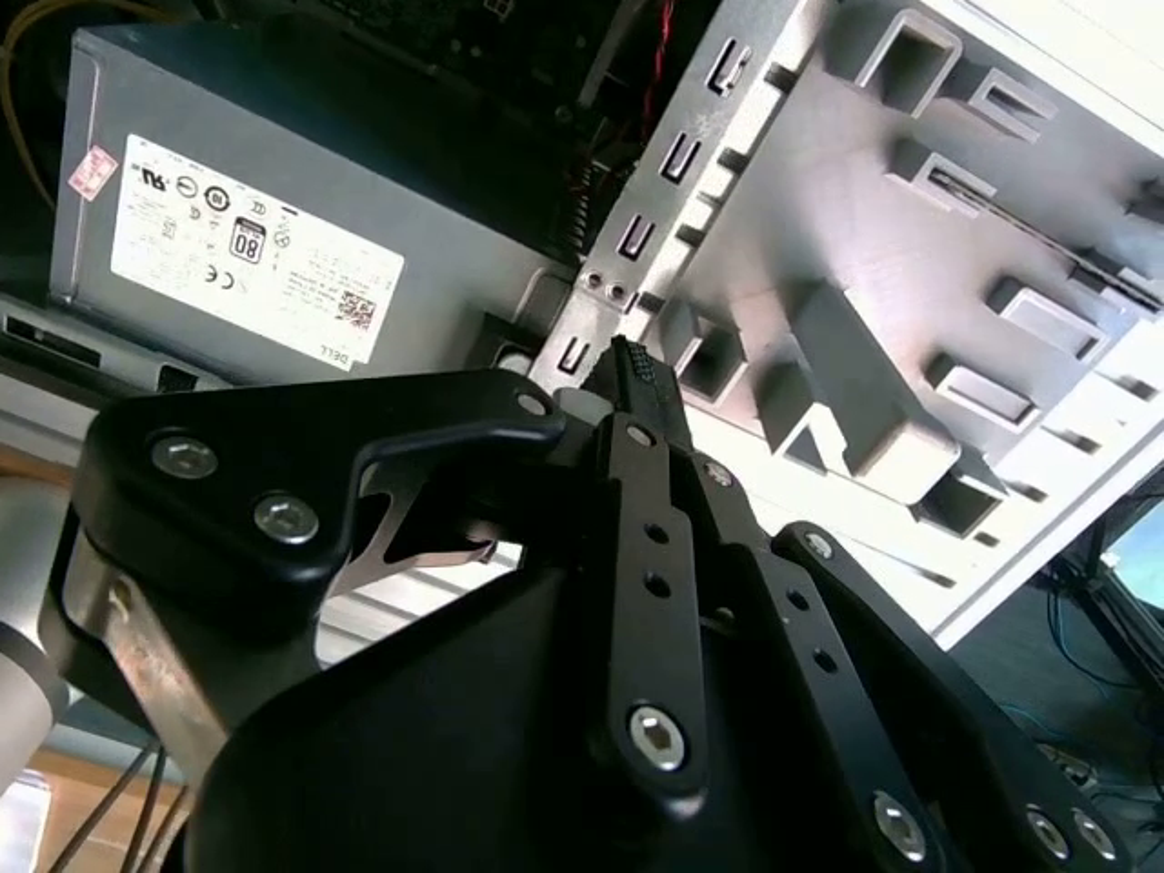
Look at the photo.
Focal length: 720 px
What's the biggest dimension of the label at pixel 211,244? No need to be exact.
3 inches.
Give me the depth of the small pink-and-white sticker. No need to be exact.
8 inches.
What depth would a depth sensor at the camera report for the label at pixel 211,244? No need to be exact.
8 inches.
